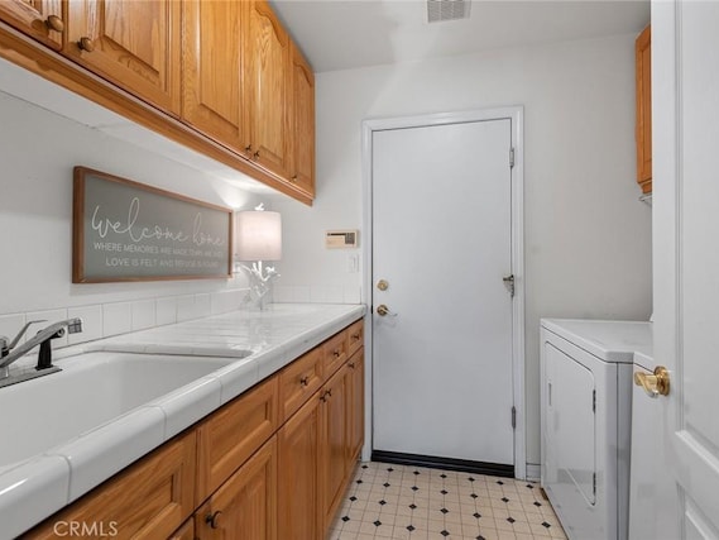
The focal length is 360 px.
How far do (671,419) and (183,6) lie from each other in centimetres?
168

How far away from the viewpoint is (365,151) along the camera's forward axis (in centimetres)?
227

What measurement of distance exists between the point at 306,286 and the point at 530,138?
159 cm

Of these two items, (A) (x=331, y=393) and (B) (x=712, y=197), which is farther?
(A) (x=331, y=393)

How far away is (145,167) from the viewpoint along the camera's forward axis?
1350 millimetres

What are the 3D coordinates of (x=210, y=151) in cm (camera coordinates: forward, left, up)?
(129, 53, 42)

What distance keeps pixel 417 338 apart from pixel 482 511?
907 millimetres

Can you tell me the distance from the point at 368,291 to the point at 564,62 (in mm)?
1717

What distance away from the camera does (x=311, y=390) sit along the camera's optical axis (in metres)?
1.32

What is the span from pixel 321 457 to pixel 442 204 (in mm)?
1484

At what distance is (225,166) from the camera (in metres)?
1.46

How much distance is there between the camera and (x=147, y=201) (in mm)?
1339

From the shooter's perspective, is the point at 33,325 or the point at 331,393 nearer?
the point at 33,325

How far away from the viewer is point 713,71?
0.63 meters

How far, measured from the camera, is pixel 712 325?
2.08 feet

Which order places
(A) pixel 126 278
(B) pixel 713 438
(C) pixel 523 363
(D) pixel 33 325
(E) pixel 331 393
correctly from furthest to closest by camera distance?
1. (C) pixel 523 363
2. (E) pixel 331 393
3. (A) pixel 126 278
4. (D) pixel 33 325
5. (B) pixel 713 438

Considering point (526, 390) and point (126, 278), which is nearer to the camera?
point (126, 278)

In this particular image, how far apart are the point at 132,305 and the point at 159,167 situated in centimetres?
54

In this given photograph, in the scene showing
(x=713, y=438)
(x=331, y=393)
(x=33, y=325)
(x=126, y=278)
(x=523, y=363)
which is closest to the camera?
(x=713, y=438)

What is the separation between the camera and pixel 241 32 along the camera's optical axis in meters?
1.44

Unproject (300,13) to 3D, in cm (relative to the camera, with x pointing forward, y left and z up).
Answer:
(182, 30, 128)

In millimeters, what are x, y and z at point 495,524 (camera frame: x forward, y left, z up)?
(1671, -629, -1171)

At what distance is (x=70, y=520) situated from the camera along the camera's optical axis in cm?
45
